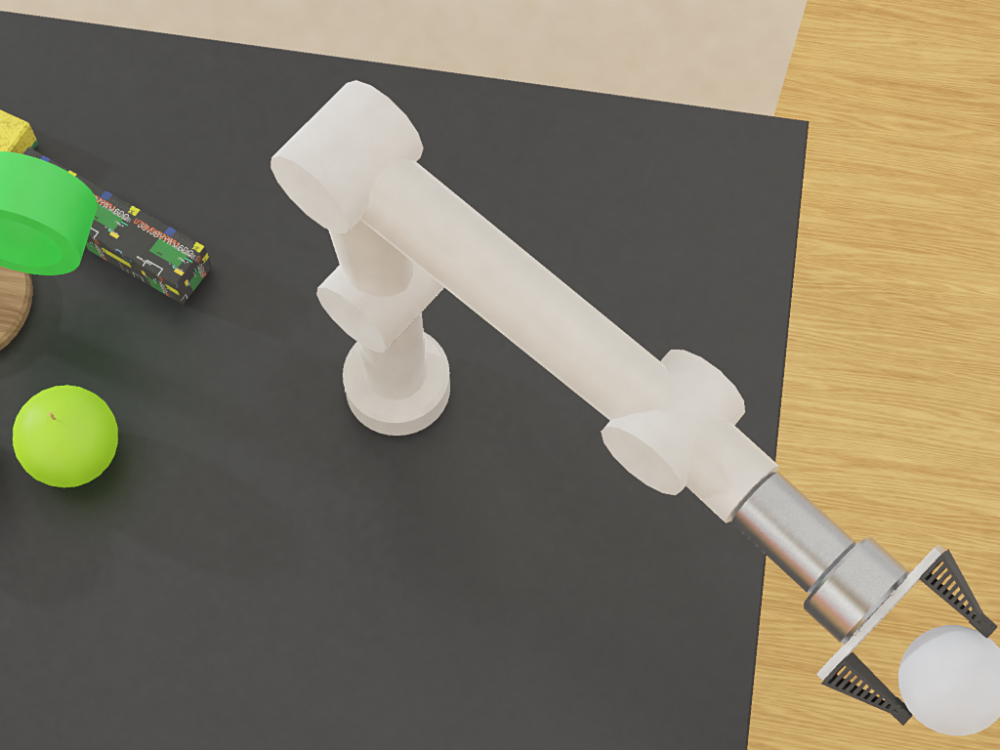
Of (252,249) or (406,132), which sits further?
(252,249)

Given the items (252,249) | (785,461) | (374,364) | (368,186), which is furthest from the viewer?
(785,461)

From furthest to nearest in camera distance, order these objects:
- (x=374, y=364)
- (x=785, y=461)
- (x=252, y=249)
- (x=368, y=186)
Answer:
(x=785, y=461) > (x=252, y=249) > (x=374, y=364) > (x=368, y=186)

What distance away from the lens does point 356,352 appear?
128.7 centimetres

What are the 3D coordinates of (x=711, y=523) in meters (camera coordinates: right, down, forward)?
(0.167, 0.117, 1.266)

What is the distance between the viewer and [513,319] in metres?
1.010

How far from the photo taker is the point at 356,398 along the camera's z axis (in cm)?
127.1

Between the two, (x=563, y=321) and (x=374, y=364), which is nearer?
(x=563, y=321)

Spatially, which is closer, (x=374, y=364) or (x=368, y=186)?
(x=368, y=186)

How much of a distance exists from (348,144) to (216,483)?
40.4 centimetres

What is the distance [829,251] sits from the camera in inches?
89.85

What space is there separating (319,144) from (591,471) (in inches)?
16.60

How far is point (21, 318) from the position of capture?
1.326 meters

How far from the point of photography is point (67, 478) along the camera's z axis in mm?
1232

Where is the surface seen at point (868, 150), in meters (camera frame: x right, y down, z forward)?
(0.540, -0.328, 2.349)

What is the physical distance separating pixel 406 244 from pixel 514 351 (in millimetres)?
339

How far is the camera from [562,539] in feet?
4.137

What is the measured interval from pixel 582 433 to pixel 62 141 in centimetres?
52.7

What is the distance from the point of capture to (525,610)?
4.061 ft

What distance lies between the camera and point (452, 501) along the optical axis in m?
1.273

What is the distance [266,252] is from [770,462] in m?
0.528

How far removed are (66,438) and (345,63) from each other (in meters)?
0.439

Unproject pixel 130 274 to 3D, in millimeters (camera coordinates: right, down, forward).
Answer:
(-312, -84, 1354)
